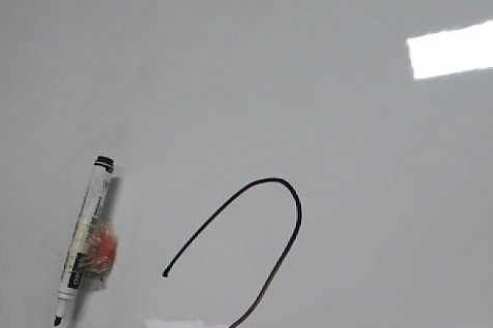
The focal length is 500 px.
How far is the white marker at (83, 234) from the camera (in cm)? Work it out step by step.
Real size: about 13.5 cm
Opposite edges: (57, 325), (106, 157)
Size in the image = sqrt((106 - 57)^2 + (325 - 157)^2) = 175 px
Distance from the camera = focal length * real size / size in the image = 500 * 13.5 / 175 = 38.6 cm
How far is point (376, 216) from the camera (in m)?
0.316
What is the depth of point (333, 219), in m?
0.329
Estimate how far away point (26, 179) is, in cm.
47.6
